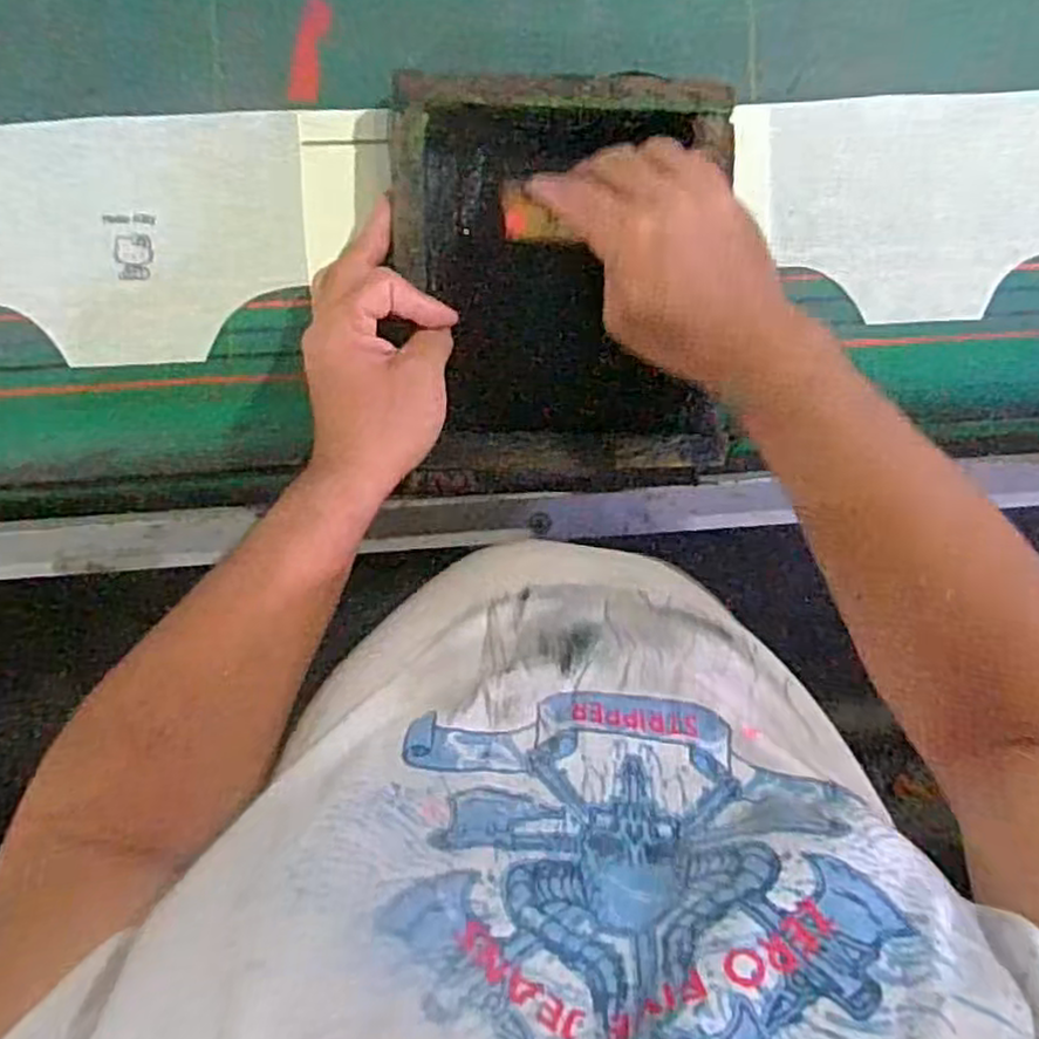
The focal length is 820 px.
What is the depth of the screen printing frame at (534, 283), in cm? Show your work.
Edge pixels: (560, 75), (560, 490)
Physical size ≈ 26.4 cm
Apparent size = 490 − 75 = 415 px
Distance = focal length × physical size / apparent size = 820 × 26.4 / 415 = 52.2 cm
